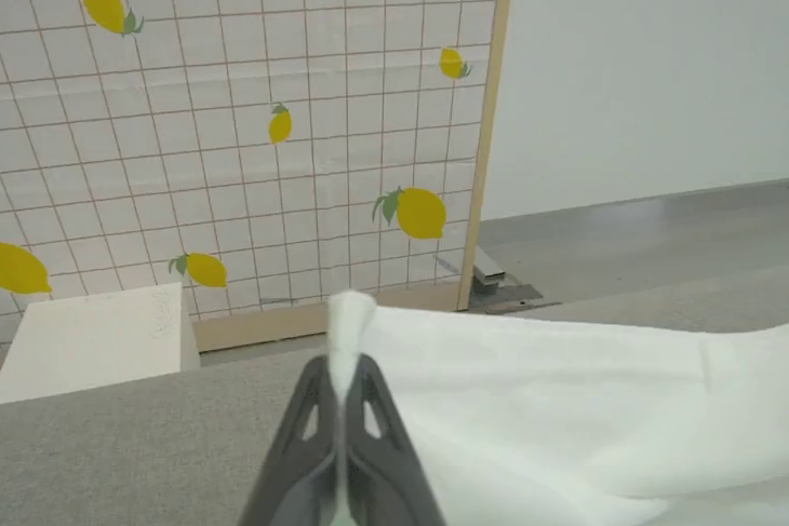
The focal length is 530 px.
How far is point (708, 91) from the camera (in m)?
0.992
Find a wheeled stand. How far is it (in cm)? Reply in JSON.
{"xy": [716, 72], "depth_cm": 97.3}
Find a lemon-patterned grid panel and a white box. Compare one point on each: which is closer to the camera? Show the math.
Lemon-patterned grid panel: at (65, 127), depth: about 64.3 cm
White box: at (92, 338), depth: about 70.9 cm
Depths: 64.3 < 70.9
Closer: lemon-patterned grid panel
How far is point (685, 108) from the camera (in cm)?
100.6
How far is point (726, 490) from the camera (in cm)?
21.9
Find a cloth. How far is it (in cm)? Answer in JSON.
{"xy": [605, 418], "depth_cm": 19.2}
